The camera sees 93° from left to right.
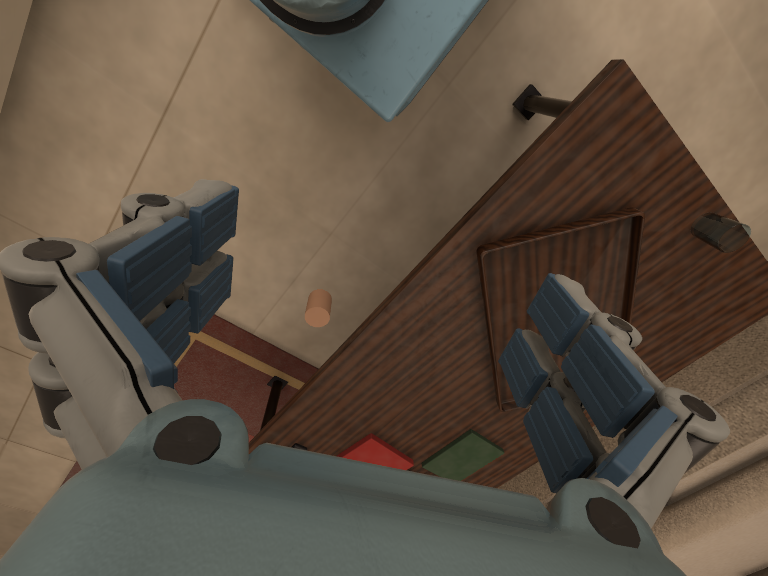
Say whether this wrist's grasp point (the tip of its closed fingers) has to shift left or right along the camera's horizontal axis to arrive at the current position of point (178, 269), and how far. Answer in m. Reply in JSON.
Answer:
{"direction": "left", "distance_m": 0.057}

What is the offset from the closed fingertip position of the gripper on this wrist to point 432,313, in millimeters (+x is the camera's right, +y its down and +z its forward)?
(130, 70, 836)

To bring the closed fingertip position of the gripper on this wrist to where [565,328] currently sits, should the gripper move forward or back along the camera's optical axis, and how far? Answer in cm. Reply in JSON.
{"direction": "back", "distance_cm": 2.4}

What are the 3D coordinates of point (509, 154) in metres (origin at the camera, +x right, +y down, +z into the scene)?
(0.408, -0.434, 1.191)

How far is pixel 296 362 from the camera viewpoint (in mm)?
1579

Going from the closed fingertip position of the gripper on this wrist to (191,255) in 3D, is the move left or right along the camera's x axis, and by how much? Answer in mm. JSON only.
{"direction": "left", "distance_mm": 60}

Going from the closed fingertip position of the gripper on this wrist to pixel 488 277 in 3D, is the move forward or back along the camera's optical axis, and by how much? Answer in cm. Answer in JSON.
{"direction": "forward", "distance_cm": 77.8}

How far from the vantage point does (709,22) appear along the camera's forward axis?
103.4 cm

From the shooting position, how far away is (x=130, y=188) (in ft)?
3.862

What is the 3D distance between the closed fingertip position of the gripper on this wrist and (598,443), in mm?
90

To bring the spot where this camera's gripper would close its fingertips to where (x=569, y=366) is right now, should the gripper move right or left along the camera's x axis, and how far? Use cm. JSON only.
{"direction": "right", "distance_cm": 6.0}

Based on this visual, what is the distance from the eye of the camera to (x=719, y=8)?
101.8 cm

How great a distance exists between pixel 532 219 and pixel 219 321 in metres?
1.194

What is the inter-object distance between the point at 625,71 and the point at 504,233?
37.9 centimetres

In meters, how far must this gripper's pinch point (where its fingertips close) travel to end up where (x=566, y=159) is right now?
0.804

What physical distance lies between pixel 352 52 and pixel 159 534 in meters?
0.595

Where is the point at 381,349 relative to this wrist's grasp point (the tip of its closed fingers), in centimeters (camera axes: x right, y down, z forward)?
(-0.7, 17.6, 89.1)

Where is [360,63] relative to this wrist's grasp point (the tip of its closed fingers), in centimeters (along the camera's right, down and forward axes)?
(-3.4, -31.8, 37.2)

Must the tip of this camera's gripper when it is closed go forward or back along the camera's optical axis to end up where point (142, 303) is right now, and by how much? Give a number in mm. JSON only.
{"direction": "back", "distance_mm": 61}

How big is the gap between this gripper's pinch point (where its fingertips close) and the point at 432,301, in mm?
826
